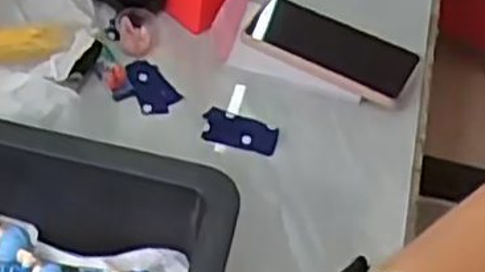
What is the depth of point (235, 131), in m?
0.693
